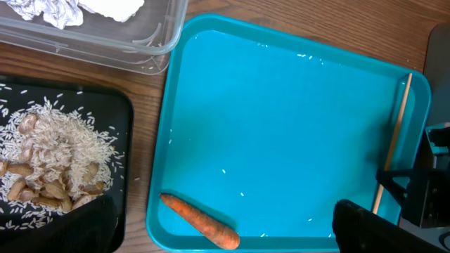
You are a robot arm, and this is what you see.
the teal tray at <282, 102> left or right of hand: right
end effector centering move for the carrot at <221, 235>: 0.2 inches to the left; 7.3 inches down
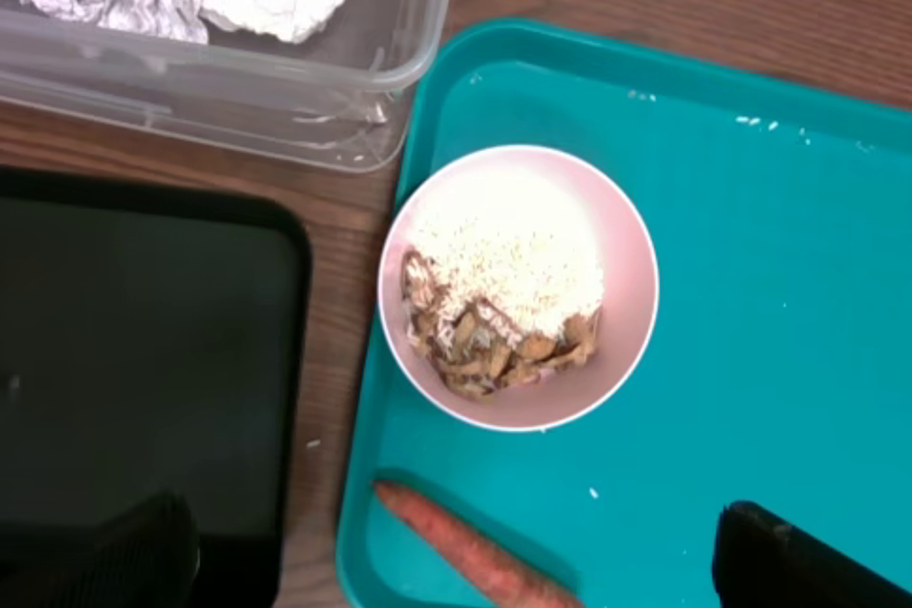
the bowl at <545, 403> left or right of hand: right
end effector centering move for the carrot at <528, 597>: 1.3 inches to the right; 6.9 inches down
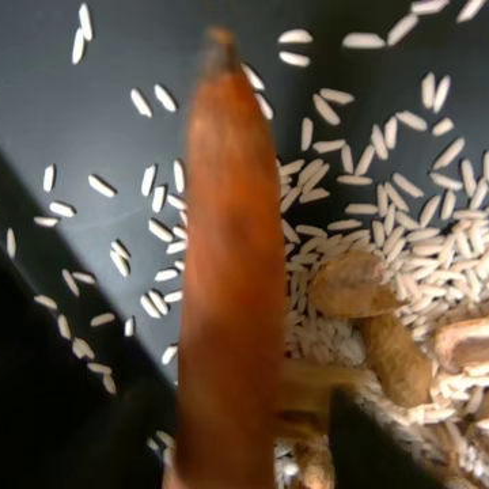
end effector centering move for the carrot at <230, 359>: 0.0 inches to the left; 0.8 inches up
